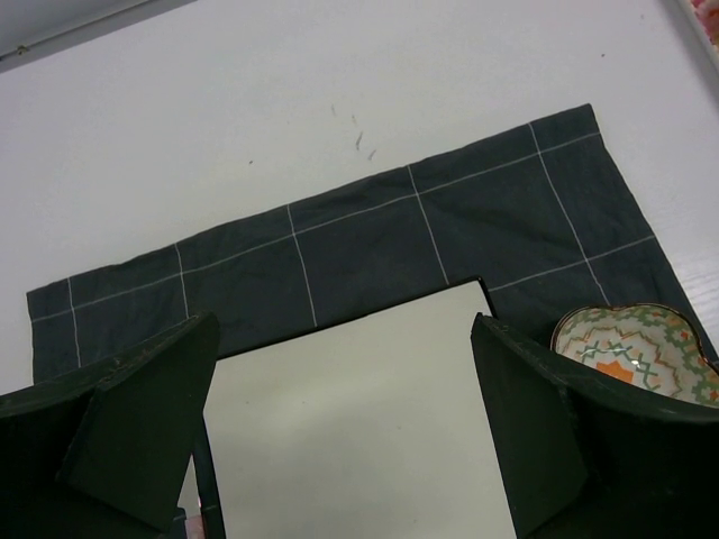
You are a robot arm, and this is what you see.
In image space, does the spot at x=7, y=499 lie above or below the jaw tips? below
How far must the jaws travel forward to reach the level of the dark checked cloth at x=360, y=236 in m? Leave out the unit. 0.155
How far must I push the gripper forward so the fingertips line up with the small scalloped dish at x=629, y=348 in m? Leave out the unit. 0.058
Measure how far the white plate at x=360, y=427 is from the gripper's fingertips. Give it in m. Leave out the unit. 0.170
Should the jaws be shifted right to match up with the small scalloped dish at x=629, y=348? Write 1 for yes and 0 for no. 1
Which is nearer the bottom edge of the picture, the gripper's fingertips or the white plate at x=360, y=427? the white plate at x=360, y=427
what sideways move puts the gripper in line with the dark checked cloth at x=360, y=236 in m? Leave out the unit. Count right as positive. +0.005
